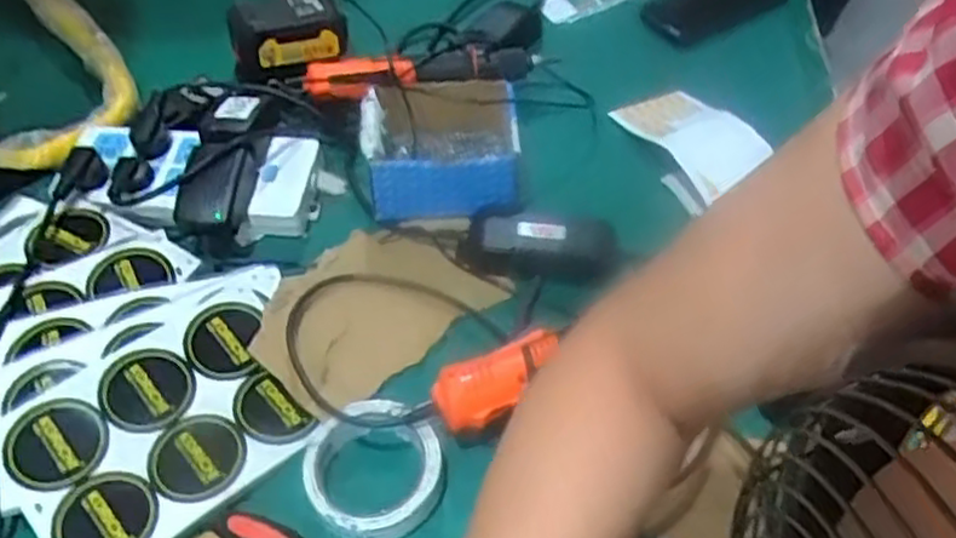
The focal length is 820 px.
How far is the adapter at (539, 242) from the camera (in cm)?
69.8
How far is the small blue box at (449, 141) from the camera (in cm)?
74.4
